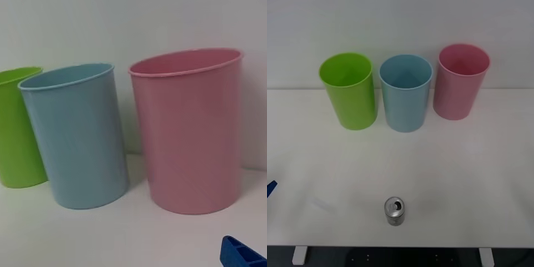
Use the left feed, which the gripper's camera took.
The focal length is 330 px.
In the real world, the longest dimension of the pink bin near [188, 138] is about 10.6 inches.
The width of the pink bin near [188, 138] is 5.8 inches.
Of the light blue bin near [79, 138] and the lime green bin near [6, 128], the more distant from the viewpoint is the lime green bin.
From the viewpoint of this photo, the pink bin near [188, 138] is 18.0 inches away.
